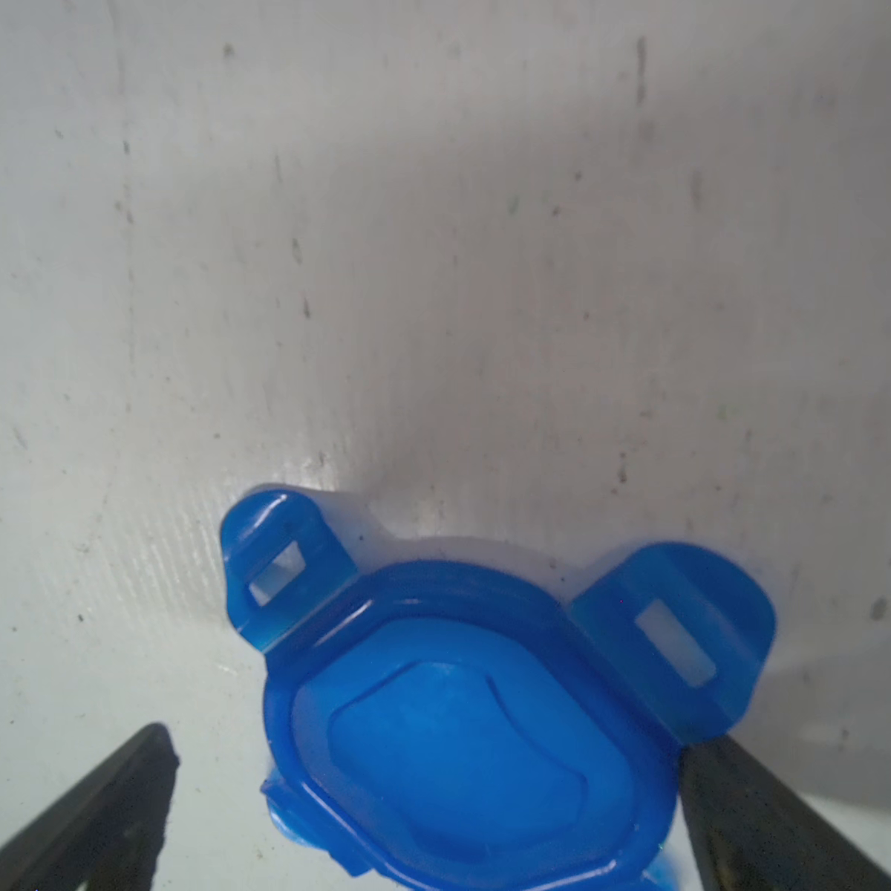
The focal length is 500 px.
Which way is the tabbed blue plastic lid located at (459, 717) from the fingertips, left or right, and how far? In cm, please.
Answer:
Around 1.0 centimeters to the right.
